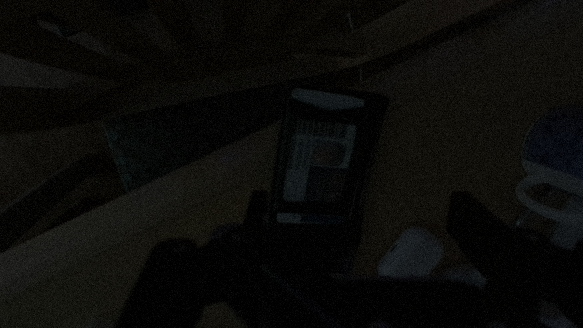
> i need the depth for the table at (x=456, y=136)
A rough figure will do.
12 inches
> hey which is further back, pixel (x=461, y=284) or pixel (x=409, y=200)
Pixel (x=409, y=200)
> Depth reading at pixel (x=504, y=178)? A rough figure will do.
13 inches
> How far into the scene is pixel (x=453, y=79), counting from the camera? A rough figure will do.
11 inches
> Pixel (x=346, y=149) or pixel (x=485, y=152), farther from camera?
Pixel (x=485, y=152)
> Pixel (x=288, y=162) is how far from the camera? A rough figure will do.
10 inches
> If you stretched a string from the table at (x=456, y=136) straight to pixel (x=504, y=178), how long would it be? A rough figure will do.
3 inches
